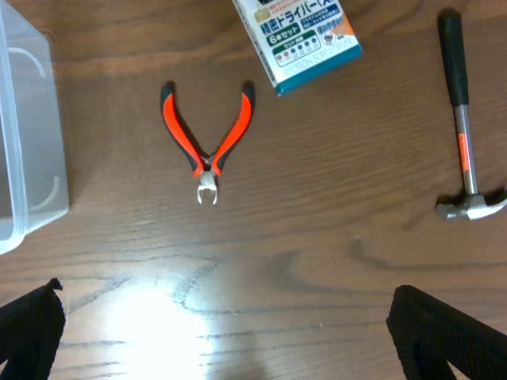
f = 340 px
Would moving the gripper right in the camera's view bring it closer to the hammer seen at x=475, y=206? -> yes
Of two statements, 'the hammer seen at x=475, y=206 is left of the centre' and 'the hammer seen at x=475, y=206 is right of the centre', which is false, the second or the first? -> the first
